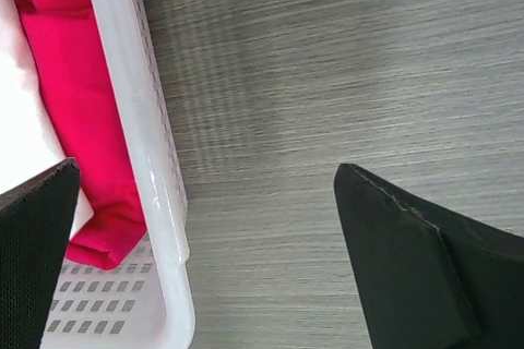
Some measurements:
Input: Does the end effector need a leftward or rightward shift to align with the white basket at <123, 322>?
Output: Left
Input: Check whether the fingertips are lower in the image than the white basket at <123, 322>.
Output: No
